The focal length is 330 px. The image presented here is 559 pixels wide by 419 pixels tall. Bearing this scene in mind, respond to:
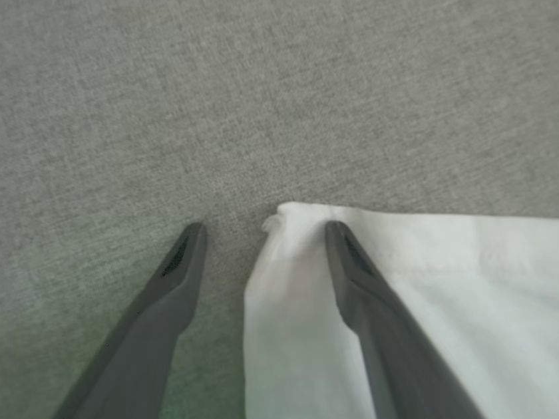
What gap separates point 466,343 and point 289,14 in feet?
0.359

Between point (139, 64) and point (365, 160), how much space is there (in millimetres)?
70

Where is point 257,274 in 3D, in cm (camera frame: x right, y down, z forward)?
(-0.6, 1.8, 8.9)

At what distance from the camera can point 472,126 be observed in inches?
3.98

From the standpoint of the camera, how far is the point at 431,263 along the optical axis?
0.312 feet

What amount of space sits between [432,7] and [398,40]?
0.017m

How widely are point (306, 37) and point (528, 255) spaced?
9.1 cm

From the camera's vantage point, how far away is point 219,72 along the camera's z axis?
91 millimetres

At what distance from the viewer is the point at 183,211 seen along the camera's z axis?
3.40 inches

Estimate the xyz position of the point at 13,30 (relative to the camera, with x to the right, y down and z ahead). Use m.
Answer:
(-0.078, -0.053, 0.086)

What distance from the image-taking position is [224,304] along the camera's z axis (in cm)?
8.7

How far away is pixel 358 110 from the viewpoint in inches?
3.79

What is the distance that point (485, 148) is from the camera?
10.1cm

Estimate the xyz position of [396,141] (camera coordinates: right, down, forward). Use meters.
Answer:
(0.034, -0.020, 0.097)

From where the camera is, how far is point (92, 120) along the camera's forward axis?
85 mm

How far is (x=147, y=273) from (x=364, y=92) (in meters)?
0.080

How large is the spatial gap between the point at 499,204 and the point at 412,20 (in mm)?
62

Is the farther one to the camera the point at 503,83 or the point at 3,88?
the point at 503,83

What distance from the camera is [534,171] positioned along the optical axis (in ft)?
0.336
